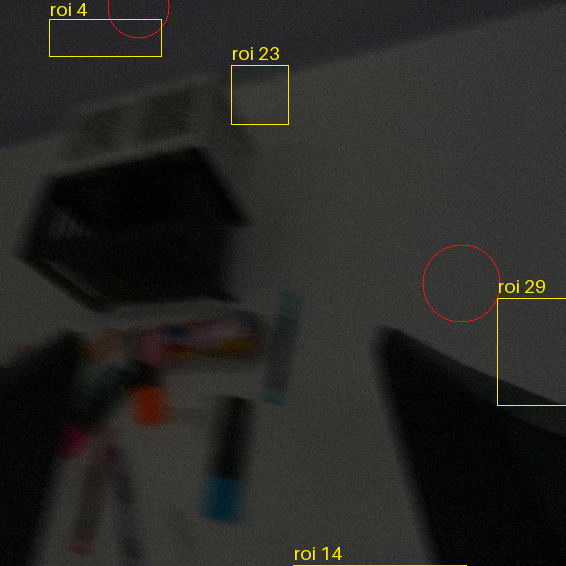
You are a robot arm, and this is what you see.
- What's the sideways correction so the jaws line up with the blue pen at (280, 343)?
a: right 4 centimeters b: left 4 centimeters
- a
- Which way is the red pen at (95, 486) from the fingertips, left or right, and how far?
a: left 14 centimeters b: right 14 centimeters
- a
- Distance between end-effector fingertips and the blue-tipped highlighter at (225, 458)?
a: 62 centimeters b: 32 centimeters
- b
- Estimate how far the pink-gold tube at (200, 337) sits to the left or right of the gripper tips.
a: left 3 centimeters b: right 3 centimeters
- a
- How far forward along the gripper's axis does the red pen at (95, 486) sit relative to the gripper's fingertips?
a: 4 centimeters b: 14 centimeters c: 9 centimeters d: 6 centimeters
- d
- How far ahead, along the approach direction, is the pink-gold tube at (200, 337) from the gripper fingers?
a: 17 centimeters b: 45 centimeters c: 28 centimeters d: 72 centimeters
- a
